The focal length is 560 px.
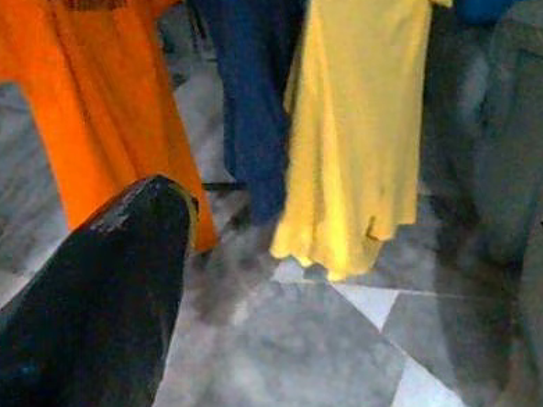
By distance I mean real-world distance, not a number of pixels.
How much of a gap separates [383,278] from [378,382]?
232mm

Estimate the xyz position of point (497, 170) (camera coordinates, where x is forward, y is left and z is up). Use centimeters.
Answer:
(95.1, -39.3, 5.8)

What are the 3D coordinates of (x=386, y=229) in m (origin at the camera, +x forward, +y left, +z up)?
(0.828, -0.171, -0.039)

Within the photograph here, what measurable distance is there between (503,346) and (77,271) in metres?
1.020

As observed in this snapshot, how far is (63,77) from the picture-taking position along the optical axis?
26.91 inches

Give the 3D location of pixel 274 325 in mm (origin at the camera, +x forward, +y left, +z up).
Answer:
(1051, -7, -225)

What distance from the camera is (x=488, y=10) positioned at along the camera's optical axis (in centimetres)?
92.5

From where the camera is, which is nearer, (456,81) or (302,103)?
(302,103)

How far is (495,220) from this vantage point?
0.988 meters

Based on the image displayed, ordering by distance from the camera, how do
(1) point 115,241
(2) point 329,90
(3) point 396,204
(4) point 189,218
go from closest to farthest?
1. (1) point 115,241
2. (4) point 189,218
3. (2) point 329,90
4. (3) point 396,204

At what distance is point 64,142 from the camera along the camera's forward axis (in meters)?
0.720

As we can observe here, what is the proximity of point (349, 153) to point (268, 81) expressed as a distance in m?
0.147

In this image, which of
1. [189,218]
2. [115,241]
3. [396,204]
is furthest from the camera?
[396,204]

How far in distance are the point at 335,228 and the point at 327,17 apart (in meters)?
0.269

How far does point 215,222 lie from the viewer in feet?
4.199

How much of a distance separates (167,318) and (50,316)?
0.096 feet

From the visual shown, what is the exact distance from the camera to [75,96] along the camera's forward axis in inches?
27.63

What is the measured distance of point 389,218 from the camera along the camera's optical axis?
0.816 metres

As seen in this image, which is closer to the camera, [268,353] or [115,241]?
[115,241]

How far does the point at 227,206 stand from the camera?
51.87 inches

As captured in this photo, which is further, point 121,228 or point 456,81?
point 456,81

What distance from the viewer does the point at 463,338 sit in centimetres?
99.0

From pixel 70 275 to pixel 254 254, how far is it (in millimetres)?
1129
